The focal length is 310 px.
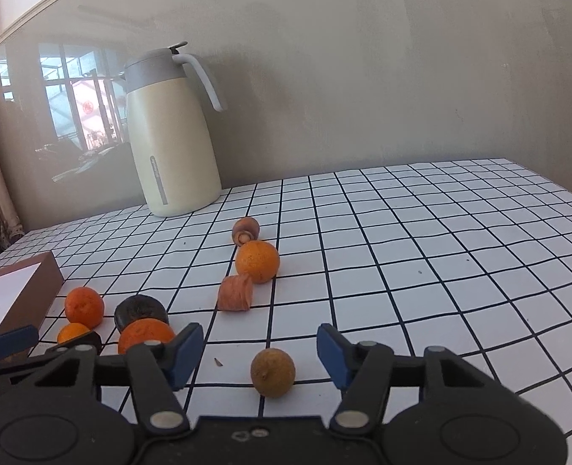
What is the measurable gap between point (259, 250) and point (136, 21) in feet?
1.801

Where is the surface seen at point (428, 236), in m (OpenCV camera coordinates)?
(0.149, 0.003, 0.306)

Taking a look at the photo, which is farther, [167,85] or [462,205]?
[167,85]

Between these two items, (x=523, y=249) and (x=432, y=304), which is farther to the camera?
(x=523, y=249)

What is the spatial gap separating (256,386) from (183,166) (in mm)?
379

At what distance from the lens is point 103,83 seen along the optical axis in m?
0.520

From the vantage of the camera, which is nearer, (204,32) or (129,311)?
(129,311)

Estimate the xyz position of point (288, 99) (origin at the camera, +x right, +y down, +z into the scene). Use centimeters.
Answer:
(0.8, -24.0, 53.9)

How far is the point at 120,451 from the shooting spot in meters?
0.039

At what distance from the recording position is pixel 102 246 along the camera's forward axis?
1.406ft

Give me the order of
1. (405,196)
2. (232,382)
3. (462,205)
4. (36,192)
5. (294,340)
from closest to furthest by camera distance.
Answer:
(232,382), (294,340), (462,205), (405,196), (36,192)

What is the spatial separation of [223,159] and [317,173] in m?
0.180

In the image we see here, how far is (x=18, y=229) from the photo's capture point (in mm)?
630

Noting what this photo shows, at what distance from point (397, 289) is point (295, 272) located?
0.095 m

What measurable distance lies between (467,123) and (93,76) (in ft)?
2.510

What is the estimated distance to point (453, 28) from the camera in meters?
0.458

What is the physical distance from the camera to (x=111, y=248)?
413 millimetres

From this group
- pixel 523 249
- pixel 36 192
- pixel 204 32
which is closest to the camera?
pixel 523 249

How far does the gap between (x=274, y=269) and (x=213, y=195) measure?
275 millimetres

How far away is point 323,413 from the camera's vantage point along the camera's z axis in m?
0.150

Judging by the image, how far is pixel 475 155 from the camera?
0.558 metres

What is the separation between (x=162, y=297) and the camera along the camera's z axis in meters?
0.279

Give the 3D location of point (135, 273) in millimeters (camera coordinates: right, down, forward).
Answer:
(-173, 45, 334)
